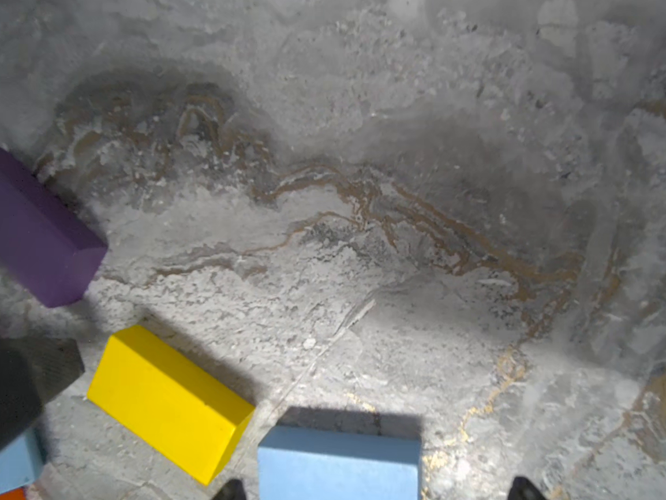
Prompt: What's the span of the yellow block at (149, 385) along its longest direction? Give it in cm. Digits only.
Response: 6.1

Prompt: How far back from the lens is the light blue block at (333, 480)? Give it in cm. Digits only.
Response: 13.8

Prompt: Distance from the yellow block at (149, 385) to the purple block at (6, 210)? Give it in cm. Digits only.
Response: 8.2

